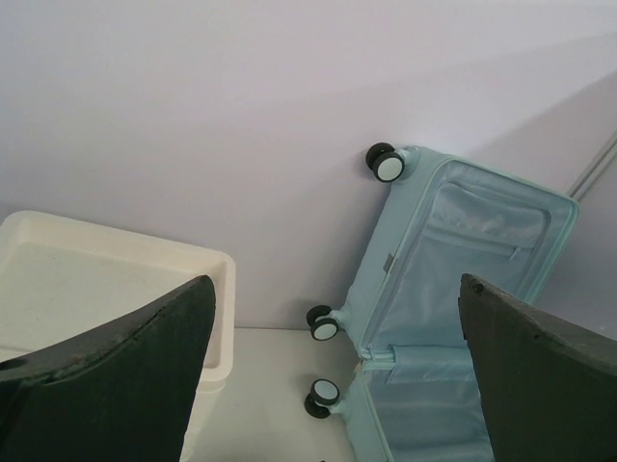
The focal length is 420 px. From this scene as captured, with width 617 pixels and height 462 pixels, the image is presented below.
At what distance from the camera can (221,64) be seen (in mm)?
572

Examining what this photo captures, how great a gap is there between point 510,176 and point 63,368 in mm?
781

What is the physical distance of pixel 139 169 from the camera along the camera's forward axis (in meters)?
0.624

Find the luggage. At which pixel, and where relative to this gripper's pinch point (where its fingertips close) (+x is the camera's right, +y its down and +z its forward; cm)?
(469, 250), offset (30.9, 2.1, 64.4)

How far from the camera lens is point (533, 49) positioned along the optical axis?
0.699 meters

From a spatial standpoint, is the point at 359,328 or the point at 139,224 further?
the point at 359,328

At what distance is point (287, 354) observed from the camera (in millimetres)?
871

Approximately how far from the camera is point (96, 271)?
53.2 cm

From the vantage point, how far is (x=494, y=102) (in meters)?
0.741

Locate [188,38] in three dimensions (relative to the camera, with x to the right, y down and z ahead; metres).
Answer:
(-0.153, -0.248, 0.543)

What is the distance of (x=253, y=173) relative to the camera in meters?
0.683

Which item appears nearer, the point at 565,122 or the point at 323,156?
the point at 323,156

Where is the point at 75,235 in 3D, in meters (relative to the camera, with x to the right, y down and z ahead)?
(-0.291, 0.006, 0.541)

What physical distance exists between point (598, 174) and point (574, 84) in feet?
0.832

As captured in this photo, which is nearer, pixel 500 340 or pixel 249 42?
pixel 500 340

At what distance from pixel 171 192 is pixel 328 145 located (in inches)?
10.27

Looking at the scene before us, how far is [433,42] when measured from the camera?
0.640 m

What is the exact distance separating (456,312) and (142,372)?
32.78 inches
